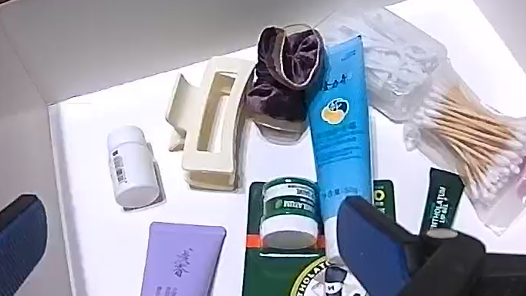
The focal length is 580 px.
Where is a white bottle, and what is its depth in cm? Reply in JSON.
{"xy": [132, 166], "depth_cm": 34.3}
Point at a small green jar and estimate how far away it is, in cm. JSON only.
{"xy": [288, 214], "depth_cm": 30.2}
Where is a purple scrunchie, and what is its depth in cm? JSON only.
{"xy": [284, 72], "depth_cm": 33.8}
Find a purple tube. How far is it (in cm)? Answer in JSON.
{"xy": [178, 287], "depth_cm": 29.6}
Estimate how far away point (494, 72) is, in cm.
36.9
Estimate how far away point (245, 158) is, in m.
0.363
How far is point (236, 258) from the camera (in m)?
0.321
